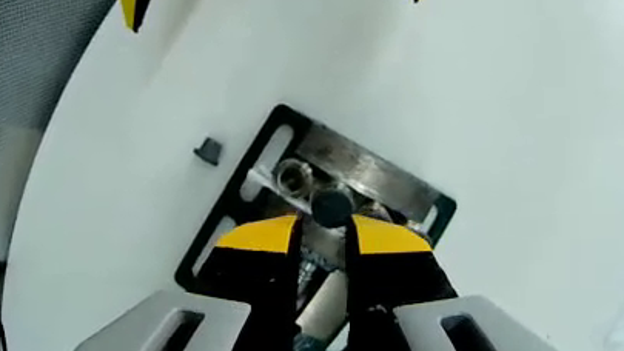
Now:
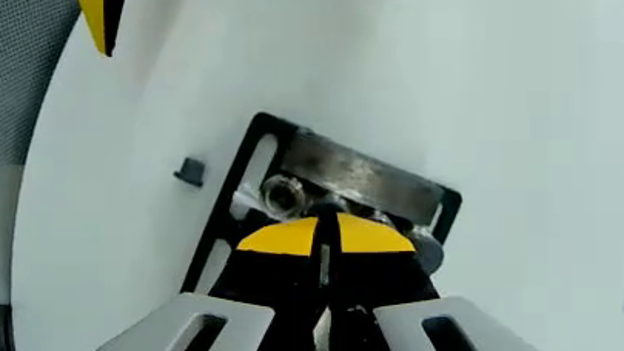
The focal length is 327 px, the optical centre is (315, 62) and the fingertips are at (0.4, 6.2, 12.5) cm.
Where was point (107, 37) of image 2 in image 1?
[136, 18]
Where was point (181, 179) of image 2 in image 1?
[199, 156]
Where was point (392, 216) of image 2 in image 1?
[389, 209]
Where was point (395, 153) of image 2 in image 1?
[398, 154]
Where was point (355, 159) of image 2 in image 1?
[363, 154]
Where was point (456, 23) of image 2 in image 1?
[465, 42]
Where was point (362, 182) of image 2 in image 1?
[367, 175]
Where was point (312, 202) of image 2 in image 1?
[317, 186]
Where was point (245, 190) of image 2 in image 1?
[259, 170]
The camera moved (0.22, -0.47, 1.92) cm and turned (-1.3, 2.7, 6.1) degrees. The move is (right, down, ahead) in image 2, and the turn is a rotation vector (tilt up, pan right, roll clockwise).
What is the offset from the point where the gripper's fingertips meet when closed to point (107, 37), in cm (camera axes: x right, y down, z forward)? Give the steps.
Same point in image 1: (136, 18)
Lens distortion: too large to triangulate
Depth ≈ 13.2 cm
Right of the camera ≈ -9.9 cm
Down from the camera ≈ -1.2 cm
Offset = (right, down, depth) - fingertips = (-9.9, -1.2, 13.2) - (0.4, 6.2, 12.5) = (-10.3, -7.4, 0.7) cm
Between the fingers? no
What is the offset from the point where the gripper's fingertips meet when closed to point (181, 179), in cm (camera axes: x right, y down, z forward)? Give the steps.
Same point in image 1: (199, 156)
Lens distortion: too large to triangulate
Depth ≈ 17.9 cm
Right of the camera ≈ -8.2 cm
Down from the camera ≈ 7.2 cm
Offset = (right, down, depth) - fingertips = (-8.2, 7.2, 17.9) - (0.4, 6.2, 12.5) = (-8.6, 1.0, 5.4) cm
Between the fingers? no
